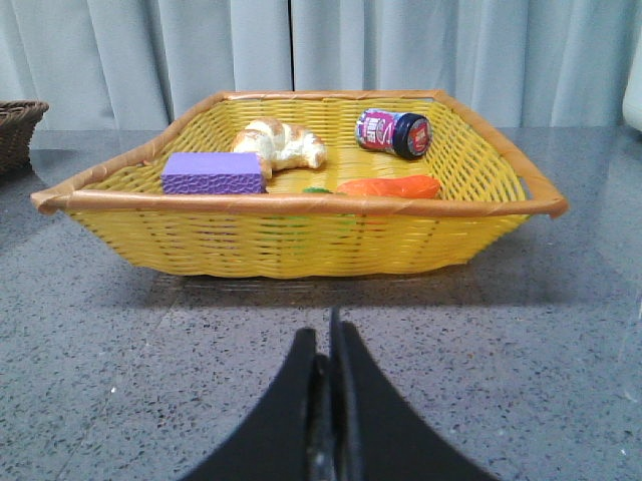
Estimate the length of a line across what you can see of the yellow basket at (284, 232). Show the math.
Physical size ≈ 29.0 cm
Edges: (53, 186), (551, 182)
Size in pixels = √((551 − 53)² + (186 − 182)²) = 498 px
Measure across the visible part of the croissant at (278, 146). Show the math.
Physical size ≈ 7.2 cm
Edges: (250, 123), (303, 167)
Size in pixels = √((303 − 250)² + (167 − 123)²) = 69 px
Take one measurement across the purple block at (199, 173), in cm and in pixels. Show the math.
Physical size ≈ 6.0 cm
Edges: (162, 173), (260, 173)
Size in pixels = 260 − 162 = 98 px
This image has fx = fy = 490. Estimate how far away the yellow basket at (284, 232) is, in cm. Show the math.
Distance = focal length × physical size ÷ size in pixels = 490 × 29.0 ÷ 498 = 28.5 cm
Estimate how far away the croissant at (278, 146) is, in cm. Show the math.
Distance = focal length × physical size ÷ size in pixels = 490 × 7.2 ÷ 69 = 51.1 cm
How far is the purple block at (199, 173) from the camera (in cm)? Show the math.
Distance = focal length × physical size ÷ size in pixels = 490 × 6.0 ÷ 98 = 30.0 cm
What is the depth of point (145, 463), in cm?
20.2
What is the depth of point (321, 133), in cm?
60.4
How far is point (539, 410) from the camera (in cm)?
22.3
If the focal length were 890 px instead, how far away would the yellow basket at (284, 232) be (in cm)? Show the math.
Distance = focal length × physical size ÷ size in pixels = 890 × 29.0 ÷ 498 = 51.8 cm
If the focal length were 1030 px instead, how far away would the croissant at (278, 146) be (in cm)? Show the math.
Distance = focal length × physical size ÷ size in pixels = 1030 × 7.2 ÷ 69 = 107.5 cm
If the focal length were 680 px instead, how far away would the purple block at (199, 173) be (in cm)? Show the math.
Distance = focal length × physical size ÷ size in pixels = 680 × 6.0 ÷ 98 = 41.6 cm
